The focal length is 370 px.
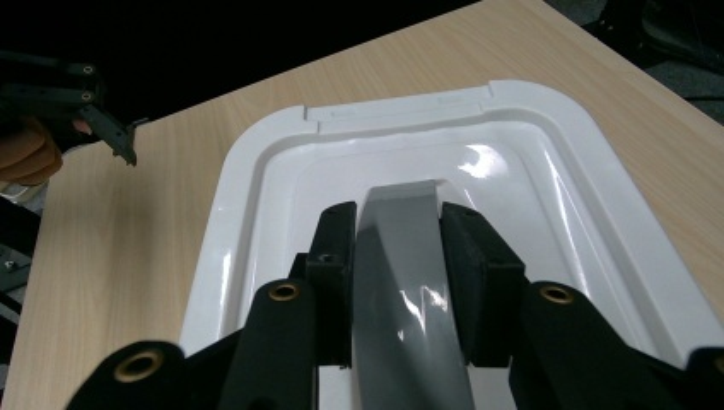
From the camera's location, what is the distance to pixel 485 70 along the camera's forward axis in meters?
0.390

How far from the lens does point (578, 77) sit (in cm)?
36.3

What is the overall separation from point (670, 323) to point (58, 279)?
42.1 centimetres

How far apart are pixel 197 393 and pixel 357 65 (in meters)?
0.417

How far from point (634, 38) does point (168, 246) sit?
5.343 feet

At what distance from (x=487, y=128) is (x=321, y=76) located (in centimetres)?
29.8

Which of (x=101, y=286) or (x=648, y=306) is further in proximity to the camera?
(x=101, y=286)

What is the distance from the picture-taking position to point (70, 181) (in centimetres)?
39.9

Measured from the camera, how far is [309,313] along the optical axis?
0.063m

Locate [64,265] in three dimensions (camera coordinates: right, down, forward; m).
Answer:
(-0.271, 0.055, 0.336)

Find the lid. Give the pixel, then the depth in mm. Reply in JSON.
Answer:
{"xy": [258, 171], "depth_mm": 172}

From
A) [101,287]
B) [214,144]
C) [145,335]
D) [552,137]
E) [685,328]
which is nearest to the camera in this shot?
[685,328]

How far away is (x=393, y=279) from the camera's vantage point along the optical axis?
84mm

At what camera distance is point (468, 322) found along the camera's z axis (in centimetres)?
7.6

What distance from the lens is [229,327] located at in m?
0.119

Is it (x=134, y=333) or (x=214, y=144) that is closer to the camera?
(x=134, y=333)

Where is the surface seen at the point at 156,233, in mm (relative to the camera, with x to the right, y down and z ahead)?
(-189, 26, 340)

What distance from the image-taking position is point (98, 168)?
1.329ft

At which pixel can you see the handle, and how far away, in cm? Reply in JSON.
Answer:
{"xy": [410, 275], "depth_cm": 8.4}
